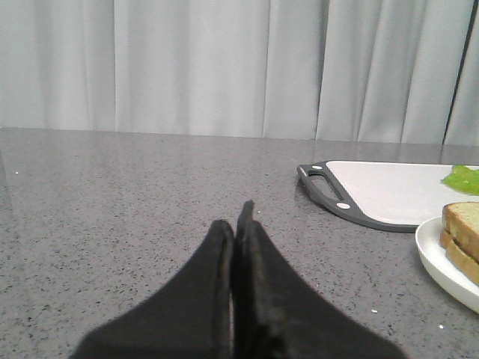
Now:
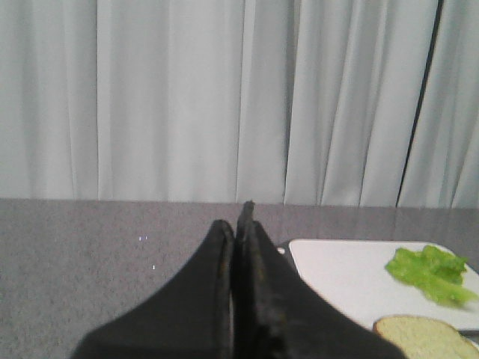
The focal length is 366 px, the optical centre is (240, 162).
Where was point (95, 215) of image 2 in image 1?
[112, 142]
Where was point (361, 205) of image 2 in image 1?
[403, 140]
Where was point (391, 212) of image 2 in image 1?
[438, 147]
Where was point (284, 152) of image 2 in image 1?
[316, 79]
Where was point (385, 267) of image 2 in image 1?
[442, 181]
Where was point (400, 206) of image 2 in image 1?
[447, 142]
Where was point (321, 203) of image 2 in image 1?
[358, 139]
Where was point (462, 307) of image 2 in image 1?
out of view
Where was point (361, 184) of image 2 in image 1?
[403, 118]
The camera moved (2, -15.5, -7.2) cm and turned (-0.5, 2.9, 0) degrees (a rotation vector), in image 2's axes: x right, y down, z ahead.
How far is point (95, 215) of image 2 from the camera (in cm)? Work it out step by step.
In image 1: (112, 142)
Lens distortion: small
Without the rotation = (112, 142) rotated by (0.5, -2.9, 0) degrees = (91, 138)
Shift in y = 138 − 215 = -77 px
Pixels from centre = 138 − 162 = -24 px
Depth = (focal length × move down − pixels from centre × move ahead) / shift = (366 × (-15.5) − (-24) × (-7.2)) / (-77) = (-5673 − 172.8) / (-77) = -5845.8 / (-77) = 75.9 cm
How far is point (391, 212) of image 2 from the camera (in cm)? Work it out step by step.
In image 1: (438, 147)
Lens distortion: small
Without the rotation = (438, 147) rotated by (0.5, -2.9, 0) degrees = (415, 144)
Shift in y = 144 − 212 = -68 px
Pixels from centre = 144 − 162 = -18 px
Depth = (focal length × move down − pixels from centre × move ahead) / shift = (366 × (-15.5) − (-18) × (-7.2)) / (-68) = (-5673 − 129.6) / (-68) = -5802.6 / (-68) = 85.3 cm
